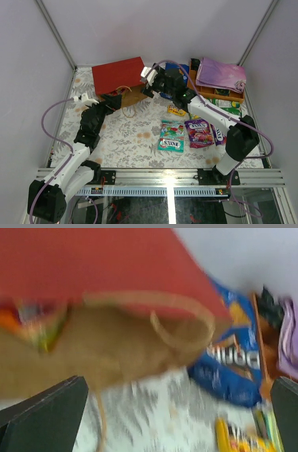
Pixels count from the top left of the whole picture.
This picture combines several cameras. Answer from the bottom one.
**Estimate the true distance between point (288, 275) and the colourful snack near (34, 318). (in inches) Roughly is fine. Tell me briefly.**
Just about 24 inches.

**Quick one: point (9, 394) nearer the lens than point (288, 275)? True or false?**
True

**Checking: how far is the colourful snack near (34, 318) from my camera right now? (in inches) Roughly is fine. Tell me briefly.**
The depth is 14 inches.

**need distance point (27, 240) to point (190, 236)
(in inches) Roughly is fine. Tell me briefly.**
That's roughly 16 inches.

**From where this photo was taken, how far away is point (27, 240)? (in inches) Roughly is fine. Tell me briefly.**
Around 11 inches.

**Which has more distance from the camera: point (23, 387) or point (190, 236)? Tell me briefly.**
That would be point (190, 236).

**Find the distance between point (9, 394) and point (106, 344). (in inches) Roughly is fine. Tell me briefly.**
It's about 5 inches.

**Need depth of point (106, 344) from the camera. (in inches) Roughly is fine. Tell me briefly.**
Depth: 17 inches.

